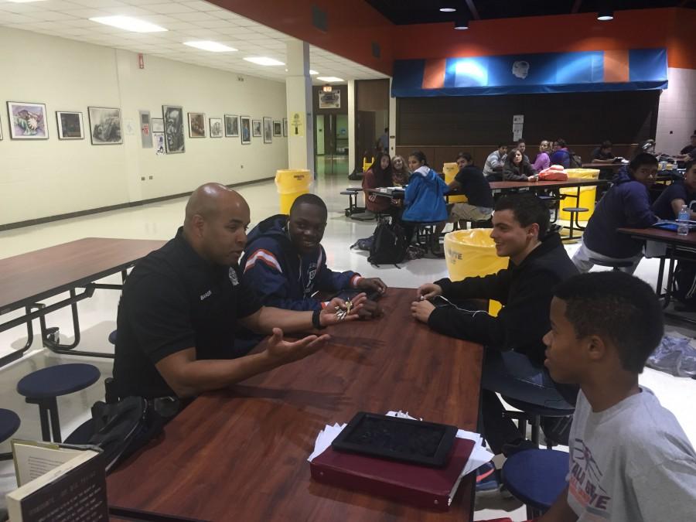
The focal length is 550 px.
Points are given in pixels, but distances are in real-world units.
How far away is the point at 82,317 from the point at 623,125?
43.7 ft

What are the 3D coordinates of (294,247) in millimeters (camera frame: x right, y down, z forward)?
(-259, -67, 2643)

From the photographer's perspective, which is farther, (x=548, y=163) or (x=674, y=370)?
(x=548, y=163)

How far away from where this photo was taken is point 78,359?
3994 millimetres

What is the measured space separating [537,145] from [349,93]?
574 cm

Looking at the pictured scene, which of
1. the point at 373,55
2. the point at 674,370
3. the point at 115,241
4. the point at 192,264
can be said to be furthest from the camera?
the point at 373,55

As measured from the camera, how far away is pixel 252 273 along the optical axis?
97.0 inches

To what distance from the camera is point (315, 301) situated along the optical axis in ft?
7.90

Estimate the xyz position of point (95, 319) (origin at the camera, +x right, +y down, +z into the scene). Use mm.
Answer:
(-2233, 513, 4855)

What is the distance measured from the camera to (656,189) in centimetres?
805

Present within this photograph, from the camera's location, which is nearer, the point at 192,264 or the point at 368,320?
the point at 192,264

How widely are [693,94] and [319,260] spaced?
45.8 ft

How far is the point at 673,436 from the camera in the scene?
105 cm

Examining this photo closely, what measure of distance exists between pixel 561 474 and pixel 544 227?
1.13 m

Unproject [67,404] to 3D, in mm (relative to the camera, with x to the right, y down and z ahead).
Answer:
(-1672, 858, 3275)

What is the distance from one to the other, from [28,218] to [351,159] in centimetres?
984

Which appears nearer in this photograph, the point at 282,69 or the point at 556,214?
the point at 556,214

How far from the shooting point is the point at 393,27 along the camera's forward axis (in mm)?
14656

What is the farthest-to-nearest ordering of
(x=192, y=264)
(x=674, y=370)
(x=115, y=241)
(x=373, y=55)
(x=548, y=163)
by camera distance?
(x=373, y=55) > (x=548, y=163) > (x=115, y=241) > (x=674, y=370) > (x=192, y=264)

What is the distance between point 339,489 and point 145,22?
882cm

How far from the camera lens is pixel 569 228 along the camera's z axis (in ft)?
28.3

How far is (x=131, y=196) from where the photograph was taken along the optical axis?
37.8 feet

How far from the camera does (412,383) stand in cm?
167
